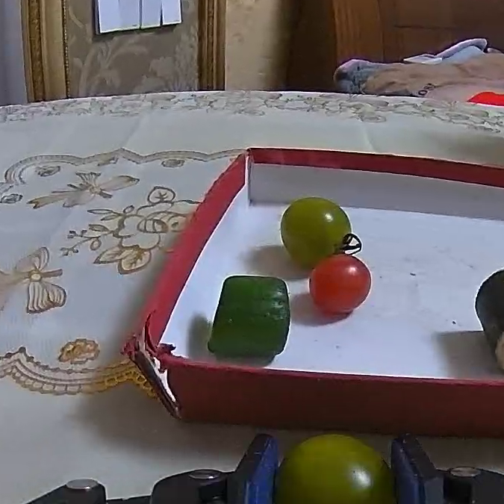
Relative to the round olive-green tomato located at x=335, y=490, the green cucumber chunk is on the left in the image.
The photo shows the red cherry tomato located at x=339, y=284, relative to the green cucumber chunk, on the right.
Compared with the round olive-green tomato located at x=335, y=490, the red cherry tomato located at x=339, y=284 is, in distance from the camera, farther.
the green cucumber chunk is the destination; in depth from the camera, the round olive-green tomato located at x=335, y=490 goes farther
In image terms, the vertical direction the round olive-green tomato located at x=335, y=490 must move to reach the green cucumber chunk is up.
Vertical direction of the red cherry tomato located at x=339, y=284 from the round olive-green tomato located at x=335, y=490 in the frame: up
